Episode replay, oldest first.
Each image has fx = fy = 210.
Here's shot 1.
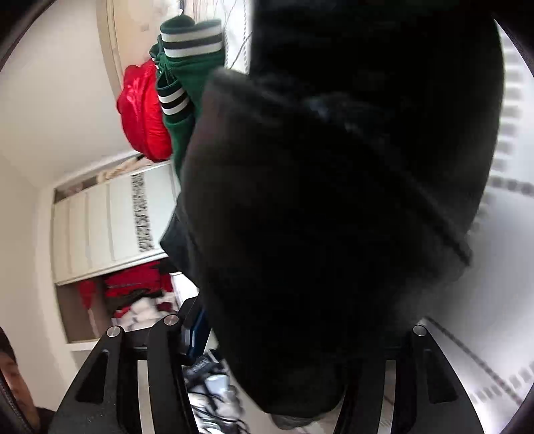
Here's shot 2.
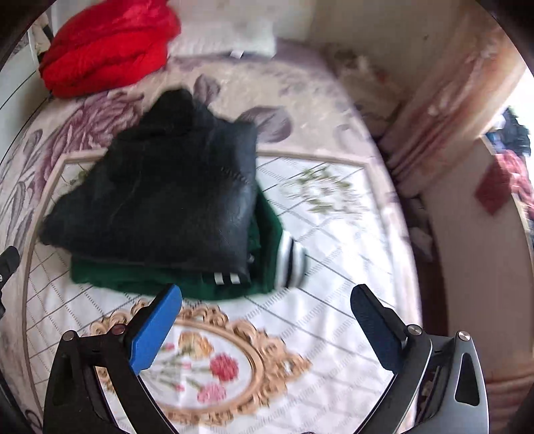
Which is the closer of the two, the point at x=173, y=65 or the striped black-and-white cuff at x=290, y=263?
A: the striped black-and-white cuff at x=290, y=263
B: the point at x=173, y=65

A

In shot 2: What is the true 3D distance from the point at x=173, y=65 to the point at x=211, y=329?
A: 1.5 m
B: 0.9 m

B

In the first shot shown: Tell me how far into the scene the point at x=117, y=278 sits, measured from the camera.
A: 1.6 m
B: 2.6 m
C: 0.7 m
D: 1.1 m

A

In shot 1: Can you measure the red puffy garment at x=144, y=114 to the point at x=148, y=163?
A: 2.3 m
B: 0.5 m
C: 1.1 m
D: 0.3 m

C

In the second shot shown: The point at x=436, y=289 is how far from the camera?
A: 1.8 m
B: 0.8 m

B

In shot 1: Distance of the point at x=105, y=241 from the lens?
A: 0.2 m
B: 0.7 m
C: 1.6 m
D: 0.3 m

C

